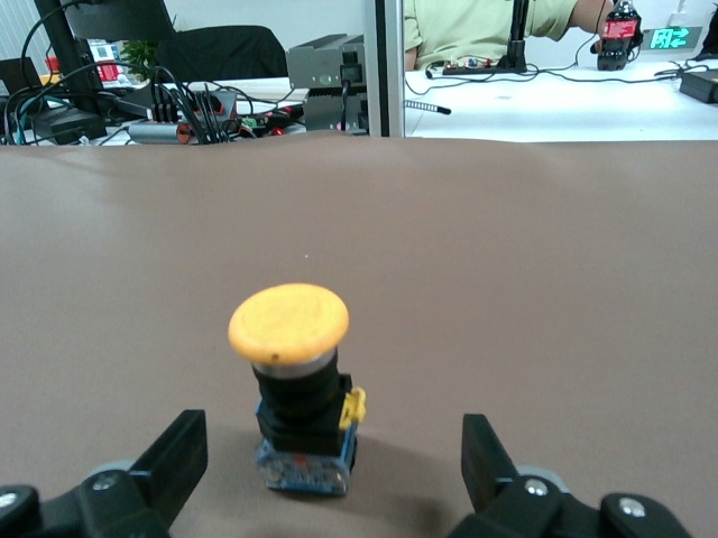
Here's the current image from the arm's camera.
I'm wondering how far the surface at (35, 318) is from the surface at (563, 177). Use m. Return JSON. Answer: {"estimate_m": 0.446}
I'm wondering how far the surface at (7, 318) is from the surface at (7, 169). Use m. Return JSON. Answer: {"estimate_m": 0.435}
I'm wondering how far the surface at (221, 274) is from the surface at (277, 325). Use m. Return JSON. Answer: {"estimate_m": 0.192}
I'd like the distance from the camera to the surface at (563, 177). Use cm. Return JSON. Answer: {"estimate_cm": 41.7}
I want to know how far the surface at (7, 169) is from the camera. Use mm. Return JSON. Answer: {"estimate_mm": 590}
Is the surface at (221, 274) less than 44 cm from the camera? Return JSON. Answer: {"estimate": true}
